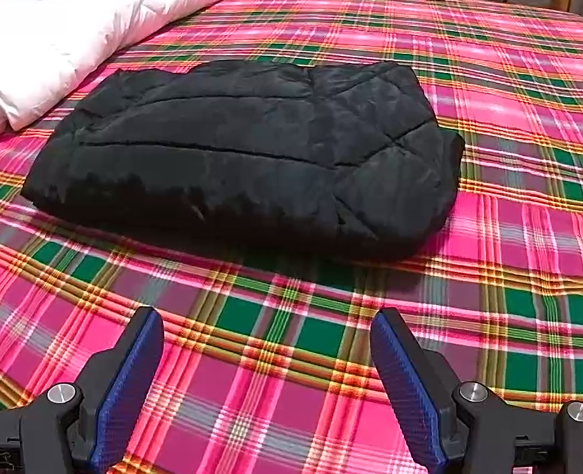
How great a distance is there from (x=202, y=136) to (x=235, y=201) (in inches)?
3.18

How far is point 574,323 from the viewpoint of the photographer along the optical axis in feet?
1.035

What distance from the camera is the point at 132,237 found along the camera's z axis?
0.436 m

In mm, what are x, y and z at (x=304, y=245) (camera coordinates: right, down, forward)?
(13, 8, 367)

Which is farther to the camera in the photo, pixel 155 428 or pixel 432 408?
pixel 155 428

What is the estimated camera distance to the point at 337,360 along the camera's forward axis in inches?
12.93

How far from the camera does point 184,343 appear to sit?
13.61 inches

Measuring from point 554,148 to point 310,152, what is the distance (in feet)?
1.349

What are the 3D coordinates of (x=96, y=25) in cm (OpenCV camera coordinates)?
(-44.4, -48.4, 71.9)

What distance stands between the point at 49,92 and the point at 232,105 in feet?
1.745

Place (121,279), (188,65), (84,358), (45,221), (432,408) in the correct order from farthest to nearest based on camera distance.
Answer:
(188,65) → (45,221) → (121,279) → (84,358) → (432,408)

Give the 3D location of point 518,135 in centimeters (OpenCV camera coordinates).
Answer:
(35.5, -15.1, 51.7)

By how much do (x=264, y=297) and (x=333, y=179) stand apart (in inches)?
5.17

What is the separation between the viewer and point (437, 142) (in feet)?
1.251

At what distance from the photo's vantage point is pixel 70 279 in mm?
397

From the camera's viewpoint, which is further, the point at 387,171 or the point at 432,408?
the point at 387,171

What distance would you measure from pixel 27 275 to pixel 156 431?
0.265 metres

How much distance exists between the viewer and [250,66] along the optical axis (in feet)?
1.502

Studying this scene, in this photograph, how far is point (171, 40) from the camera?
89.5 cm

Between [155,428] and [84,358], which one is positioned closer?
[155,428]

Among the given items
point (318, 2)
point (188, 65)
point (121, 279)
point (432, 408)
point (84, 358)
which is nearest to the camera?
point (432, 408)

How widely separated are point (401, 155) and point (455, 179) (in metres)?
0.067

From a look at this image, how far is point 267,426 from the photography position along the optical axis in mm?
294
